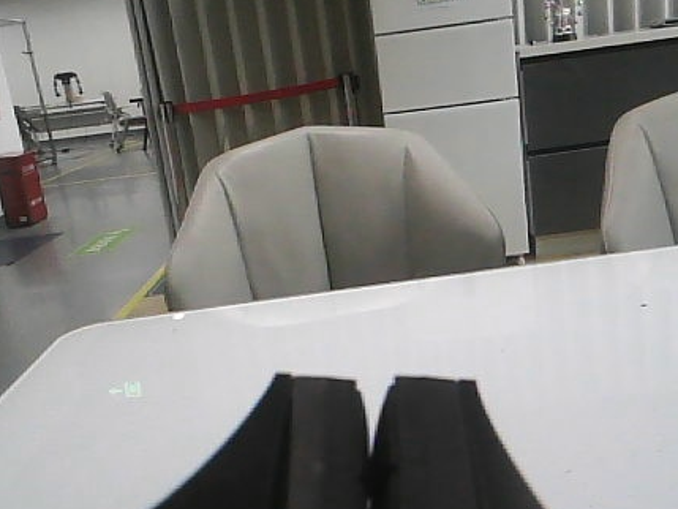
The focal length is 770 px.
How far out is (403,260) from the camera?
1176mm

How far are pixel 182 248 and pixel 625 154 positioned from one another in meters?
0.636

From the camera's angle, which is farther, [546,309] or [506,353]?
[546,309]

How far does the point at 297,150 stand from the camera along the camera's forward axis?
4.017ft

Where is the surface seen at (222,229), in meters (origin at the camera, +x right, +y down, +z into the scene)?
(-0.171, -0.036, 1.146)

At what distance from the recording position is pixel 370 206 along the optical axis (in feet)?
3.903

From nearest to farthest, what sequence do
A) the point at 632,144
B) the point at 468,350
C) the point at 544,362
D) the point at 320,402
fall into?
the point at 320,402 < the point at 544,362 < the point at 468,350 < the point at 632,144

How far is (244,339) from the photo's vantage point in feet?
2.674

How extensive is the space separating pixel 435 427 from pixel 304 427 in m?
0.017

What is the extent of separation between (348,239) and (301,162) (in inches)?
5.66

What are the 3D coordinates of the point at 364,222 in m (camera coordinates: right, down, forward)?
(0.039, -0.050, 1.193)

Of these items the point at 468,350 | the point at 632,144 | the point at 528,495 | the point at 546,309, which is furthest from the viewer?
the point at 632,144

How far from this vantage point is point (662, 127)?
1.088 m

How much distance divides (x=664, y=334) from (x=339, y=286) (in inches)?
24.38

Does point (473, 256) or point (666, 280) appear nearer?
point (666, 280)

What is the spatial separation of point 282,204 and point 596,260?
0.498 m

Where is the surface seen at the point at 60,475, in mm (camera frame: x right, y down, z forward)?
(-206, 164, 590)

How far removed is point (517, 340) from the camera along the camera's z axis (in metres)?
0.700

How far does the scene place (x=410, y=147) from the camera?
1.201m

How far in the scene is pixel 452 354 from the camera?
0.692 meters

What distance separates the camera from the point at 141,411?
67.8 centimetres

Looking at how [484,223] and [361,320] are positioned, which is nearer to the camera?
[361,320]

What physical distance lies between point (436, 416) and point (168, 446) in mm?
537
